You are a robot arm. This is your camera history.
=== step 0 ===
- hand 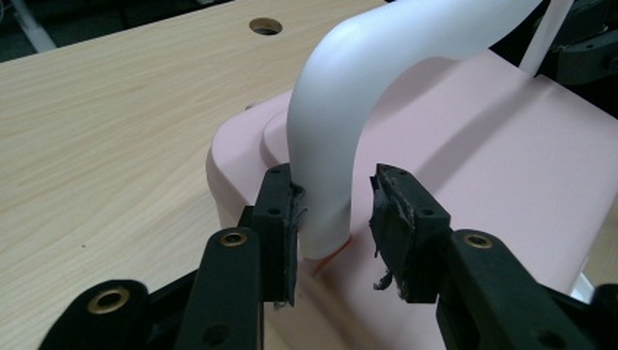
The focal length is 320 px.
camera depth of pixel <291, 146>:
8.7 centimetres
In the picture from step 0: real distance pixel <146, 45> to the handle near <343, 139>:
42.0 centimetres
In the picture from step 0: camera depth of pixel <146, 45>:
40.6 centimetres
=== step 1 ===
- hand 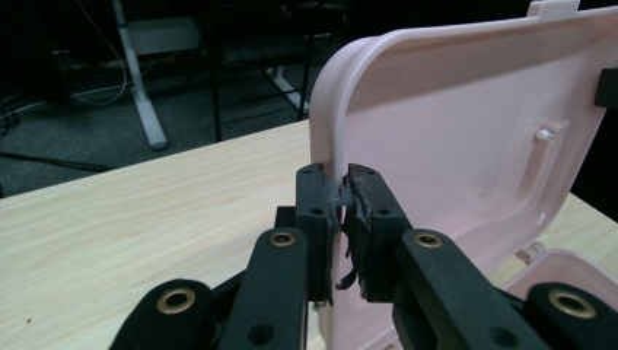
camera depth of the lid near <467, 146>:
19.2 centimetres
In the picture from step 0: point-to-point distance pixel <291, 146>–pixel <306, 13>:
49.6 centimetres
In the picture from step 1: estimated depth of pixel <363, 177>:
9.7 centimetres
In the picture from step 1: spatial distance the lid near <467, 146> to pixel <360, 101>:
9.8 centimetres
